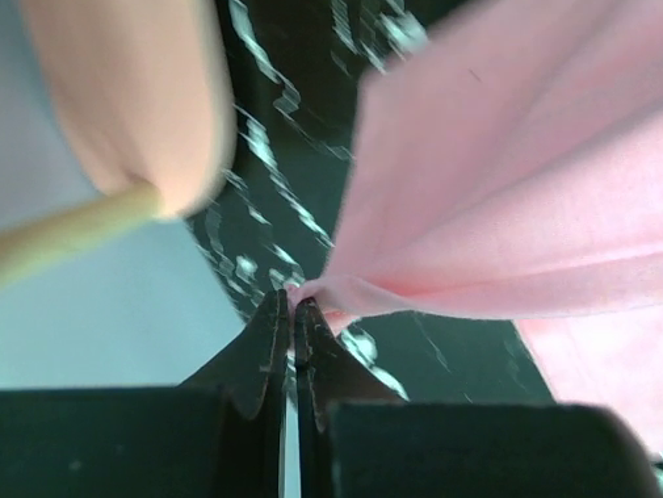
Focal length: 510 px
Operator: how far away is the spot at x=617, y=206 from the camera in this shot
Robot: 0.150 m
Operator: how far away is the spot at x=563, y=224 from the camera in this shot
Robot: 0.149 m
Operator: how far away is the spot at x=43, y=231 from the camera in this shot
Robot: 0.300 m
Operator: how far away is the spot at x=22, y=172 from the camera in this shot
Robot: 0.377 m
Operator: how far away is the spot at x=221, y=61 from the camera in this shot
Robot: 0.327 m
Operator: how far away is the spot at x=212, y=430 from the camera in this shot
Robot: 0.033 m
